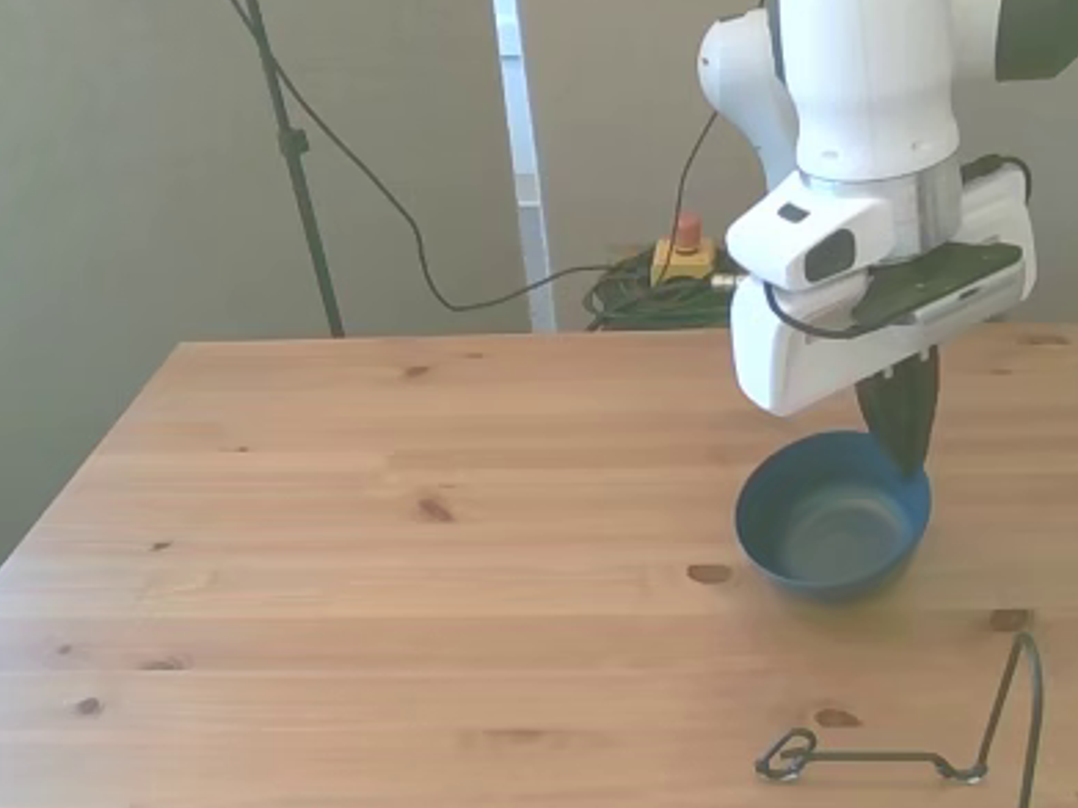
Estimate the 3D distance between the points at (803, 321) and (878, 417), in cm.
10.7
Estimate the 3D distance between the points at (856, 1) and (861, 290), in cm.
15.8
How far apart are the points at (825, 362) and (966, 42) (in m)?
0.188
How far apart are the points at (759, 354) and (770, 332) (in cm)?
1.7
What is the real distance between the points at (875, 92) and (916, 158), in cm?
4.3
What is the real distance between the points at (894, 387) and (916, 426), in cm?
3.7
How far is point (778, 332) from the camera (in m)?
0.573
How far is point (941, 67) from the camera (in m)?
0.530
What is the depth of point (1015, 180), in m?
0.636
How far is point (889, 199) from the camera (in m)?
0.552
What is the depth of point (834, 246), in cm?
55.5
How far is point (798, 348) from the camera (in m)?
0.591
